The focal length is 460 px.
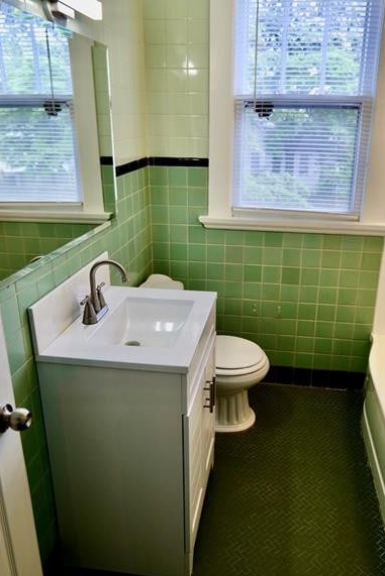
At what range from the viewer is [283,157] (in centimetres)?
241

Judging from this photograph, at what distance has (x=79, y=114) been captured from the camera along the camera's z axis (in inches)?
66.6

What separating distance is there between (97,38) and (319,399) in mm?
2159

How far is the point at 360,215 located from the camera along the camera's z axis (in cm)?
240

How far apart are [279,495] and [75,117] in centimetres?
174

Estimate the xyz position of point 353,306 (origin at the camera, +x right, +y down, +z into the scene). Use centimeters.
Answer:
(92, 10, 256)

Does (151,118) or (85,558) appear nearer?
(85,558)

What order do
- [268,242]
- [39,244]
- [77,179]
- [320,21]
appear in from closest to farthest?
1. [39,244]
2. [77,179]
3. [320,21]
4. [268,242]

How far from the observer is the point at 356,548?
173 cm

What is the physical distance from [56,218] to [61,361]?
1.60 ft

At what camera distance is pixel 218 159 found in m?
2.47

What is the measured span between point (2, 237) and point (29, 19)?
0.65 meters

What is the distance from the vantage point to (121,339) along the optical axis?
69.8 inches

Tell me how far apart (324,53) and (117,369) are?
1838mm

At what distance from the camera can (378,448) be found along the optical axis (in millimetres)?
2021

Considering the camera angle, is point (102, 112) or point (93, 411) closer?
point (93, 411)

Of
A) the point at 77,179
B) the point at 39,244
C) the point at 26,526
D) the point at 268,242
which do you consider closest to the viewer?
the point at 26,526

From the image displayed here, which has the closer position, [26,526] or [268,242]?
[26,526]

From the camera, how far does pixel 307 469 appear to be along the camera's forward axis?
2110mm

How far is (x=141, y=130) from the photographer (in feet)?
7.98

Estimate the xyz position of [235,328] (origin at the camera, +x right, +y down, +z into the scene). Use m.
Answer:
(0.27, 0.24, 2.78)

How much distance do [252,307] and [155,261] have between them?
646 millimetres

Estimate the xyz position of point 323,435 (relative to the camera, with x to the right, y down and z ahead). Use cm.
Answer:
(68, 76, 233)
